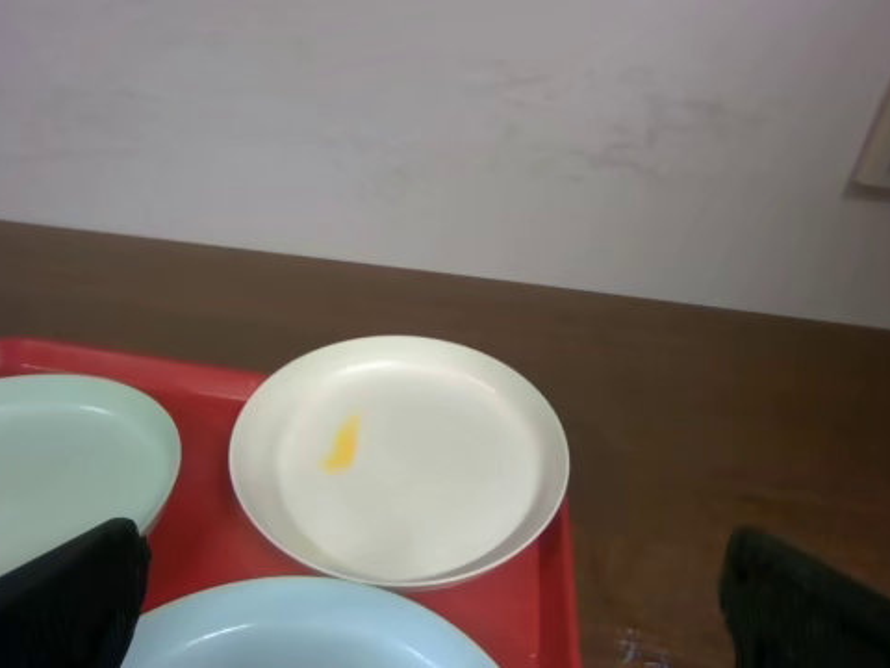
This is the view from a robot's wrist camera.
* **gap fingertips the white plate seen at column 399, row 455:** 26 centimetres
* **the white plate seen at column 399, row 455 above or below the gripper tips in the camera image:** above
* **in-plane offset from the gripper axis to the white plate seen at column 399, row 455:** left: 2 centimetres and down: 14 centimetres
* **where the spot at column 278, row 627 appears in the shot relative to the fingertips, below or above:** below
